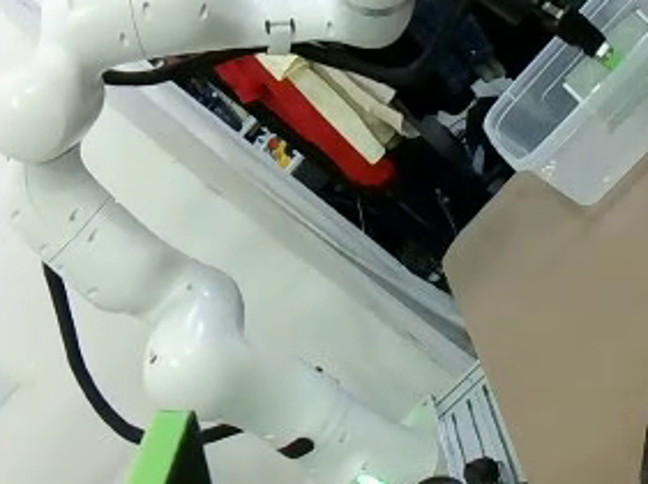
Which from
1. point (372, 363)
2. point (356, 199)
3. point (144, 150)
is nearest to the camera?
point (144, 150)

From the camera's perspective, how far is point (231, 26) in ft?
2.91

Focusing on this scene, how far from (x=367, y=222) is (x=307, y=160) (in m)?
0.34

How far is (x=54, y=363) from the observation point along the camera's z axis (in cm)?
220.9

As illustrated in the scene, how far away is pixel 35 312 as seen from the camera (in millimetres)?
2153

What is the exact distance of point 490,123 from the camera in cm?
94.4

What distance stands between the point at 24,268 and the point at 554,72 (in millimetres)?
1599

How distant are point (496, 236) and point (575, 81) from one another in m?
0.21

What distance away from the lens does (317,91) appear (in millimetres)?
2063

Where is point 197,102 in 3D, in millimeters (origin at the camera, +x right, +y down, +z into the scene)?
(-378, -406, 2419)

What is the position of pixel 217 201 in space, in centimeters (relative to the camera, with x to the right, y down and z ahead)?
(-25.9, -9.6, 202.1)

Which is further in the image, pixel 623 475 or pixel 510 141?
pixel 510 141

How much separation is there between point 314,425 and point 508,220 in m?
0.35

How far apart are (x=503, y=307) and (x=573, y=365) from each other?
174 mm

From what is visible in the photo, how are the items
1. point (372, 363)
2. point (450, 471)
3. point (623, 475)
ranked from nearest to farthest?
point (623, 475) < point (450, 471) < point (372, 363)

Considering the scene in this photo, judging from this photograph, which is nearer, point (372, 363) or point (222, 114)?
point (372, 363)

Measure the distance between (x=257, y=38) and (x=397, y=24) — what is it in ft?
0.53

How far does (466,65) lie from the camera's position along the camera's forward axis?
200.2 centimetres

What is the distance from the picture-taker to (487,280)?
956 millimetres

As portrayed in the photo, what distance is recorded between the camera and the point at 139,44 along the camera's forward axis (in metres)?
0.85

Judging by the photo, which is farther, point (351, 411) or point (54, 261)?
point (351, 411)

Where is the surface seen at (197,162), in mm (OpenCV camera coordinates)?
(-323, -198, 2094)

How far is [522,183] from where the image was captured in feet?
3.45
